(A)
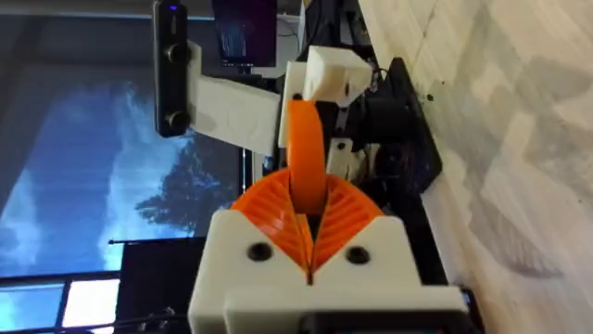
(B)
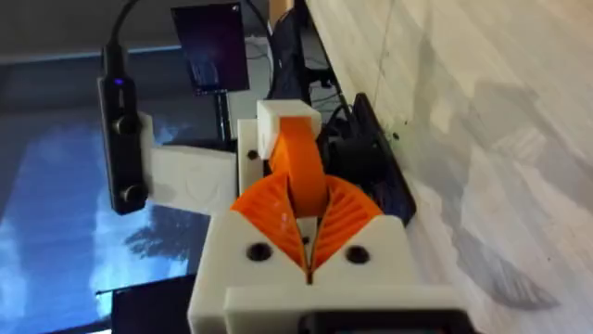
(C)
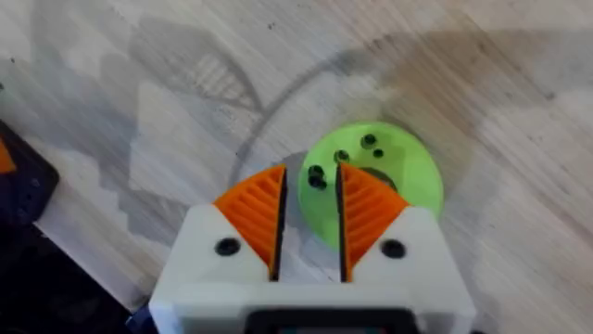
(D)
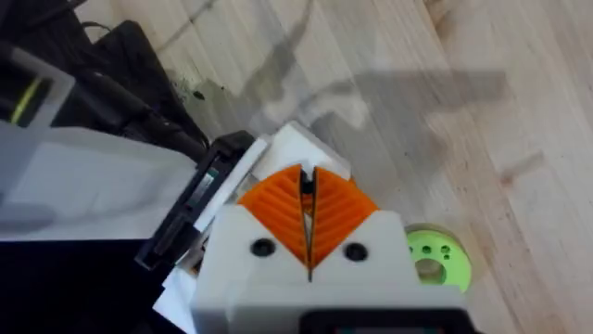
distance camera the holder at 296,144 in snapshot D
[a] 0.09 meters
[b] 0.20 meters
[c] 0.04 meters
[b]
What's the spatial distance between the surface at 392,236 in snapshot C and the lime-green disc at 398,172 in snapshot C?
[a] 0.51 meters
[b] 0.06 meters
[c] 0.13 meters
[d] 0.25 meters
[b]
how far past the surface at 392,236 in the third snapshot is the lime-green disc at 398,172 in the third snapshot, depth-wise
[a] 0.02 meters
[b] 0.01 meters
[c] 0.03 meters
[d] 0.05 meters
[d]
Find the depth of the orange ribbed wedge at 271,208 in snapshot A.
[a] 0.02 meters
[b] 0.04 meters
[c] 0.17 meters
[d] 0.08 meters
[c]
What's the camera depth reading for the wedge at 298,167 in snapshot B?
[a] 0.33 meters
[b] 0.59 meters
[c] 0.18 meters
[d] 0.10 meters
[c]
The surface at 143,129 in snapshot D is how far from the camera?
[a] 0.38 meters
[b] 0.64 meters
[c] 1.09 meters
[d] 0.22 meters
[d]
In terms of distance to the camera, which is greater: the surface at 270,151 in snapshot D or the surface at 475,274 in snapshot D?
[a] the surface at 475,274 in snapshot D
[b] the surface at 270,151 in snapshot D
[a]
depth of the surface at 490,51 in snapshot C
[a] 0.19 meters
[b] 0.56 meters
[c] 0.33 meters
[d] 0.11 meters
[a]
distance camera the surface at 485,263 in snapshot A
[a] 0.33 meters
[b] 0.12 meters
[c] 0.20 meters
[a]
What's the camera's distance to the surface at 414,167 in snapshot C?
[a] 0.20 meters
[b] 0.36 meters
[a]
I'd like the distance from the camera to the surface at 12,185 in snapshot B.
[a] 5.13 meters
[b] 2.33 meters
[b]
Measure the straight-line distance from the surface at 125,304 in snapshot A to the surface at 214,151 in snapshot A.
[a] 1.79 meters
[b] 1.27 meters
[b]
